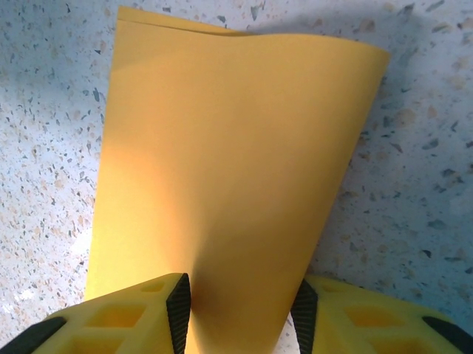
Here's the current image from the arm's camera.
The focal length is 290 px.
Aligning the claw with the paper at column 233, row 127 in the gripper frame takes 0.003 m left and 0.047 m up.
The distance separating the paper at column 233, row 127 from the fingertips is 0.051 m.
